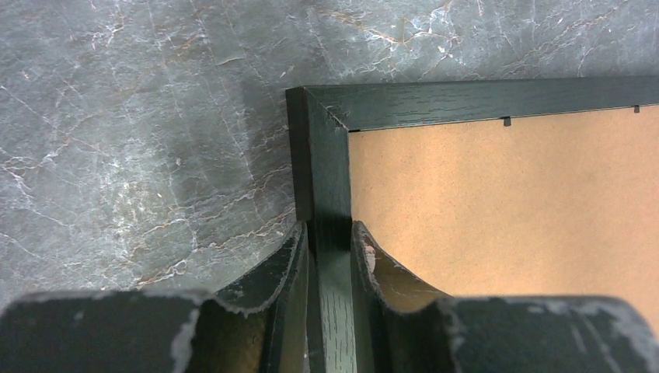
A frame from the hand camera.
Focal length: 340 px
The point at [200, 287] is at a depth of 151 mm.
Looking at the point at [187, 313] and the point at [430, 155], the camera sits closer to the point at [187, 313].
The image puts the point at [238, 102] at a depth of 141 mm.
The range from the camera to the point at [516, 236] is 206 mm.
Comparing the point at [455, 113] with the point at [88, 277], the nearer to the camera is the point at [88, 277].
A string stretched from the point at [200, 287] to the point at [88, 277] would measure 43 mm.
